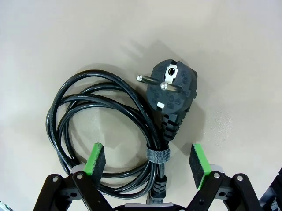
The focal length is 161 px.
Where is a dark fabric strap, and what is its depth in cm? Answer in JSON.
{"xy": [157, 155], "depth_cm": 12.9}
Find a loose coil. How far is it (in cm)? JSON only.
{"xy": [151, 130], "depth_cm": 13.1}
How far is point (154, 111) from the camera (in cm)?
13.9
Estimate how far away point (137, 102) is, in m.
0.13
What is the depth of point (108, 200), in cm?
19.5
